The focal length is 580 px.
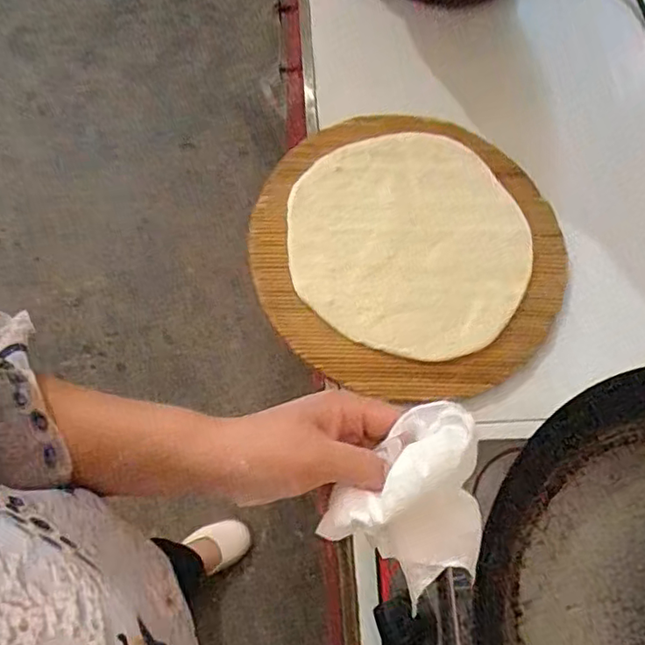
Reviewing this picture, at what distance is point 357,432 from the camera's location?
35.2 cm

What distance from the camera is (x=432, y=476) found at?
0.998 feet

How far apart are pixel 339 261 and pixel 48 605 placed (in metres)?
0.489

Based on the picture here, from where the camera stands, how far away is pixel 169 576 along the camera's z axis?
390 mm

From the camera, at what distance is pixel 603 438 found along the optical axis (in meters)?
0.465

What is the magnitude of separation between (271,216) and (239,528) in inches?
32.87

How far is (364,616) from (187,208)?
43.4 cm

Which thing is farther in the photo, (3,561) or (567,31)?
(567,31)

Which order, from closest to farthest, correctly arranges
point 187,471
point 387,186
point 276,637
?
point 187,471, point 387,186, point 276,637

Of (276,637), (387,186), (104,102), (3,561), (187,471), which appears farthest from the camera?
(276,637)

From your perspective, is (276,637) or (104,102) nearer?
(104,102)

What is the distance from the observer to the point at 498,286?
0.658m

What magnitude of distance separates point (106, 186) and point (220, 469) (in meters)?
0.331

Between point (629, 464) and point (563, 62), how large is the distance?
64.1 cm

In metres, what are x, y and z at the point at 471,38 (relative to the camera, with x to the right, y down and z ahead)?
(0.225, -0.427, 0.868)

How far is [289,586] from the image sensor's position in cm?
126.3

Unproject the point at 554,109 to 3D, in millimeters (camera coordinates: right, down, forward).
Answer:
(358, -329, 891)

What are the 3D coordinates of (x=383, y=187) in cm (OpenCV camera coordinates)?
(7.4, -16.4, 70.5)

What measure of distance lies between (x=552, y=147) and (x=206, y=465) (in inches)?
31.80

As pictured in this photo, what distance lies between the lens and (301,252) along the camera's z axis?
65.8cm

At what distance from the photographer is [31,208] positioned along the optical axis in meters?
0.561

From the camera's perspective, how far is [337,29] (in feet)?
3.058

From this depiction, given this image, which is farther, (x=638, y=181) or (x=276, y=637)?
(x=276, y=637)
